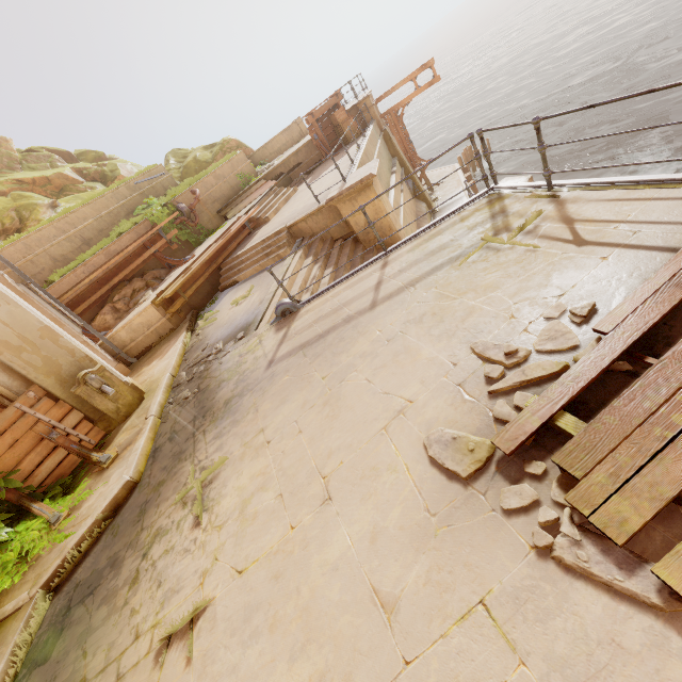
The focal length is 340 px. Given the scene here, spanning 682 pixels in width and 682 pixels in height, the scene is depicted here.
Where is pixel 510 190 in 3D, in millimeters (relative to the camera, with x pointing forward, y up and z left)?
(5555, 2456, -2769)

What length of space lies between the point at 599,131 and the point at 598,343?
2706 cm

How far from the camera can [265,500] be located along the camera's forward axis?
3619 millimetres

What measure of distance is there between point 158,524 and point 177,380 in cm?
382

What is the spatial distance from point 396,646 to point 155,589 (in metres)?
2.80

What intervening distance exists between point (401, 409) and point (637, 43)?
43.4 meters

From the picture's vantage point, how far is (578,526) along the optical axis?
2037 millimetres

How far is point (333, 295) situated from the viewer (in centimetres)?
642

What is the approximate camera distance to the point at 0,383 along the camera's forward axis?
6.07m

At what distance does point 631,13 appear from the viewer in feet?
117

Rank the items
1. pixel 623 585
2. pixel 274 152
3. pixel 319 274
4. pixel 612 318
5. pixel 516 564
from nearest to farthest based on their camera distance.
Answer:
1. pixel 623 585
2. pixel 516 564
3. pixel 612 318
4. pixel 319 274
5. pixel 274 152

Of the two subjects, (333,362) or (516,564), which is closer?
(516,564)

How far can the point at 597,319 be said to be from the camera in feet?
9.87

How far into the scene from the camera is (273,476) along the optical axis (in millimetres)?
3811

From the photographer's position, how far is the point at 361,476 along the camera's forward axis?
3.17 metres

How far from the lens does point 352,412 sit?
12.6 ft

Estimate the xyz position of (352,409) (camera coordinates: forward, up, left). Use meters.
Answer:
(3.89, -0.78, -0.13)

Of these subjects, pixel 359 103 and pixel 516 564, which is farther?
pixel 359 103

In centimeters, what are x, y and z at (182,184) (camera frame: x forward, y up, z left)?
(1561, 715, 724)

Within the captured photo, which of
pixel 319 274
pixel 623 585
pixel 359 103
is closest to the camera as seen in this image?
pixel 623 585

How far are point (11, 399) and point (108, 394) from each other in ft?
4.89

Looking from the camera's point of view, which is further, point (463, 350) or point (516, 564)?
point (463, 350)

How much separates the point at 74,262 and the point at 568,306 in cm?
1402
